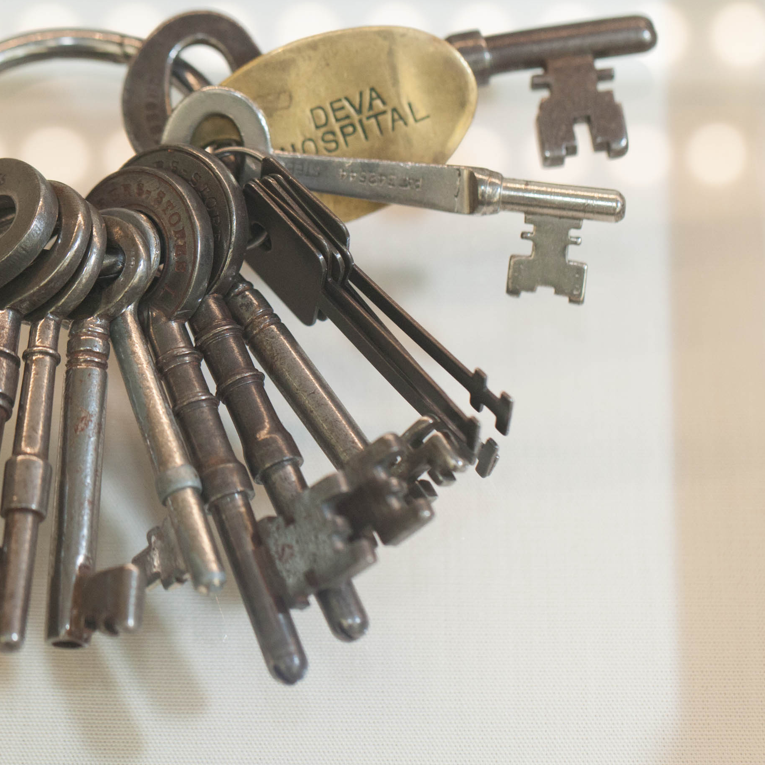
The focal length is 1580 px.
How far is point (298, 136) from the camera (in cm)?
30.4
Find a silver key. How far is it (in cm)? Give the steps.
Location: (477, 199)
Endpoints: (275, 151), (617, 220)
Apparent span = √((617 − 275)² + (220 − 151)²) = 349 px
True span ≈ 6.4 cm
Distance from the camera = focal length × true span ÷ apparent span = 1580 × 6.4 ÷ 349 = 29.0 cm
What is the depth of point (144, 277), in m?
0.278
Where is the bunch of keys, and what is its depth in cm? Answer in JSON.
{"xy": [162, 351], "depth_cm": 27.6}
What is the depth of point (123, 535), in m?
0.296
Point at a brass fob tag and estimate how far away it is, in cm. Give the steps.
Location: (362, 96)
Endpoints: (222, 85), (476, 102)
Apparent span = √((476 − 222)² + (102 − 85)²) = 255 px
True span ≈ 4.8 cm
Distance from the camera = focal length × true span ÷ apparent span = 1580 × 4.8 ÷ 255 = 29.7 cm
